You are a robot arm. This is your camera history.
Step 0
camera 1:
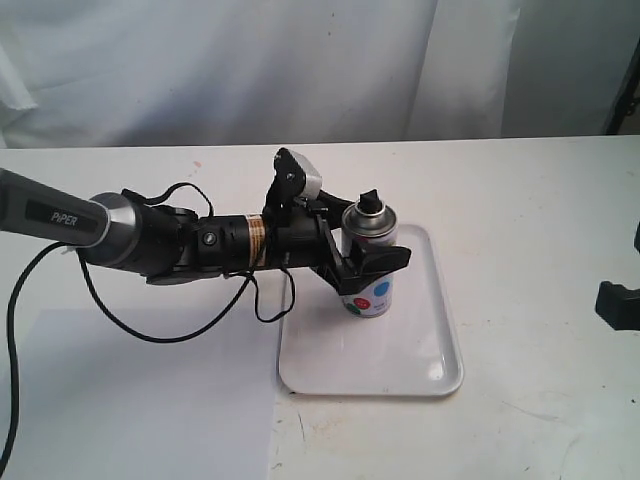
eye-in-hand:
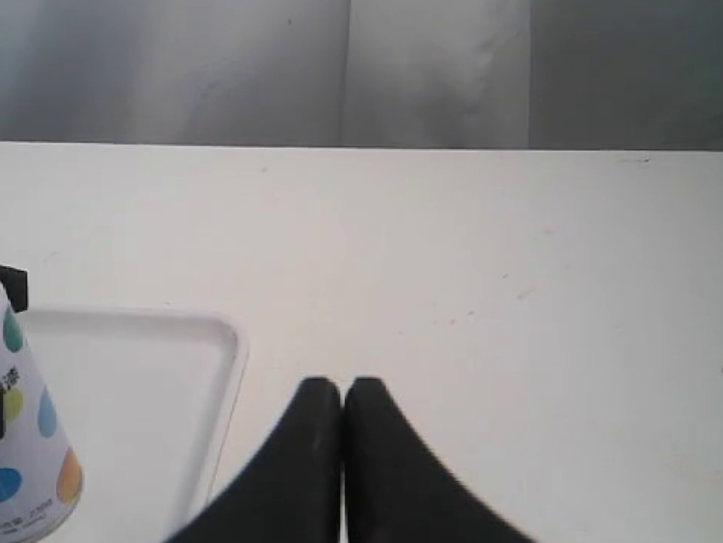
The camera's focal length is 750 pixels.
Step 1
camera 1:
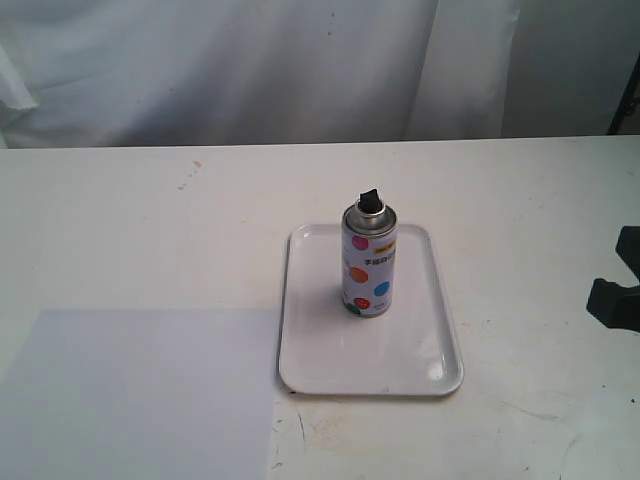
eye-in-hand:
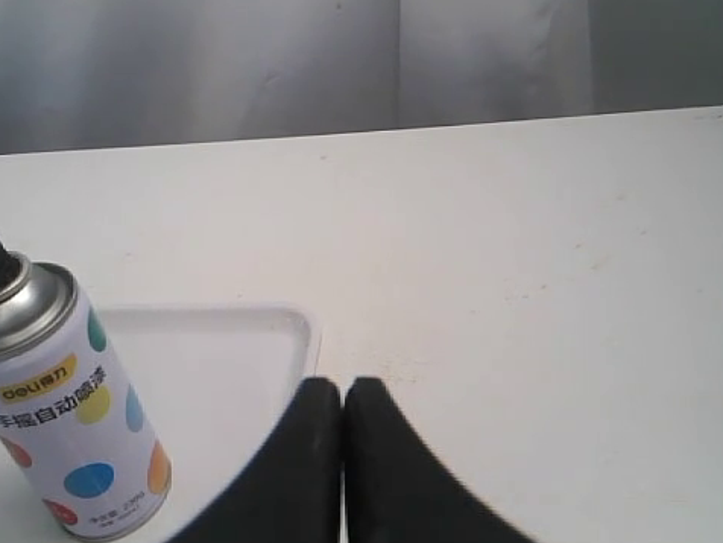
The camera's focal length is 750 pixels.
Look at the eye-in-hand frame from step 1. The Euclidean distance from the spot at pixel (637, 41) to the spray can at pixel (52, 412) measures 66.9cm.
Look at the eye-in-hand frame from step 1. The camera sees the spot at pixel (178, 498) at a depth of 38.3cm.
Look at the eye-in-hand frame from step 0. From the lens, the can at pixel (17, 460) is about 32.4cm away.
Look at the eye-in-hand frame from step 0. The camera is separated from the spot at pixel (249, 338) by 47.0cm.
